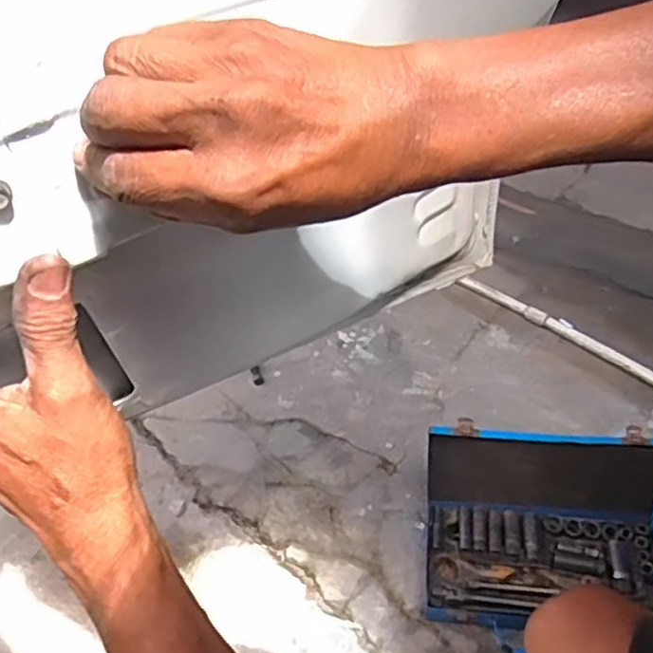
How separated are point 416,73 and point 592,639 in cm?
51.6

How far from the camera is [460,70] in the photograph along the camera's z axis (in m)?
0.258

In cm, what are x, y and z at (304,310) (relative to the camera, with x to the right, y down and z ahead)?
(-1.5, -1.1, 45.8)

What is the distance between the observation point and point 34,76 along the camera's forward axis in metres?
0.259

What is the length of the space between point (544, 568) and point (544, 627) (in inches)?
10.76

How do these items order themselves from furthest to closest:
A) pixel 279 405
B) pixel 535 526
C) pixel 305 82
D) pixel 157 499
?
pixel 279 405 > pixel 157 499 > pixel 535 526 > pixel 305 82

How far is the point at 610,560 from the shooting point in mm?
863

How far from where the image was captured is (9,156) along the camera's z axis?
10.82 inches

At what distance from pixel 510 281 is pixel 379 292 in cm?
85.8

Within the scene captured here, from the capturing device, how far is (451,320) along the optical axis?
1.253 meters

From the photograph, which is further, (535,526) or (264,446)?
(264,446)

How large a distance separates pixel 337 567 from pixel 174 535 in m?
0.248

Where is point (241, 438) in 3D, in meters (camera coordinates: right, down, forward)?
(-0.140, 0.186, 1.139)

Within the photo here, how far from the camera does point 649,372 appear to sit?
42.08 inches

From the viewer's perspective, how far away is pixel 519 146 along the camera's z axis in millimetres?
266

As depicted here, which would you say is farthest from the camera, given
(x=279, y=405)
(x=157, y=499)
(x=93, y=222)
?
(x=279, y=405)

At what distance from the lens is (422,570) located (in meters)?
0.915

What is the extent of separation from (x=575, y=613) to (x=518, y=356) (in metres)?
0.609

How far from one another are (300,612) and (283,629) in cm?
3.0

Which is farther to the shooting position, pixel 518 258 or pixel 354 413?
pixel 518 258

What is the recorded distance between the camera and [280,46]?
23.8 centimetres

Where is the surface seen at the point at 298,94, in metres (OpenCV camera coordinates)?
(-0.010, -0.081, 0.233)

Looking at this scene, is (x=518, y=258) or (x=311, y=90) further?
(x=518, y=258)
